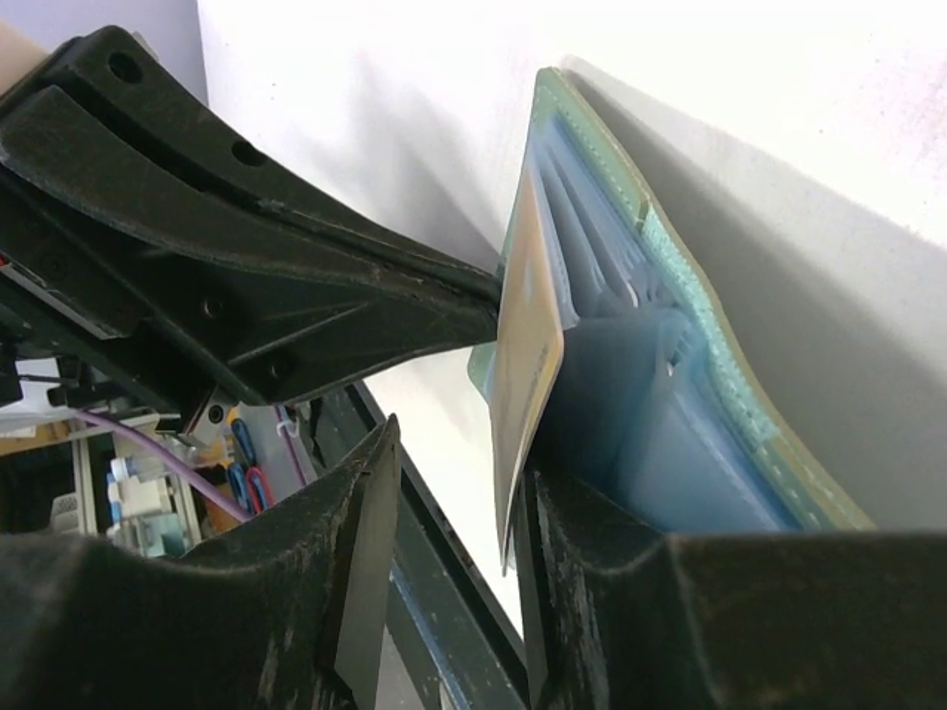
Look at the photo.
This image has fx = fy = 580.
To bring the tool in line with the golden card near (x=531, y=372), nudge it right.
